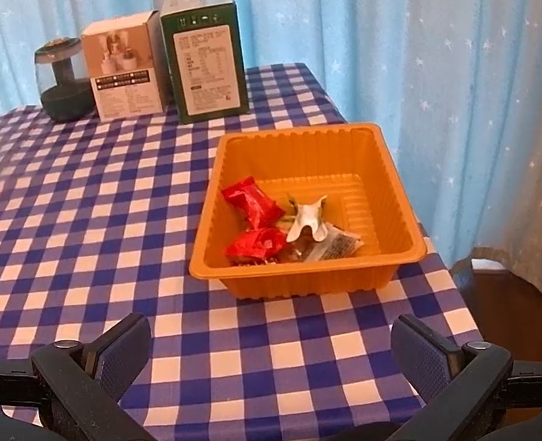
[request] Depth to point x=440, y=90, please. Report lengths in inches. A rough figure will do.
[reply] 41 in
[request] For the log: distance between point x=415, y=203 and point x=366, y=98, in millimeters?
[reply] 341 mm
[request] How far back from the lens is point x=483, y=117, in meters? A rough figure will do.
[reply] 1.08 m
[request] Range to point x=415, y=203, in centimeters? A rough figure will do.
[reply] 126 cm
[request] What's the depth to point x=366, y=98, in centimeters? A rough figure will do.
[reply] 111 cm
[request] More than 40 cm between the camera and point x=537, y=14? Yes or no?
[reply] yes
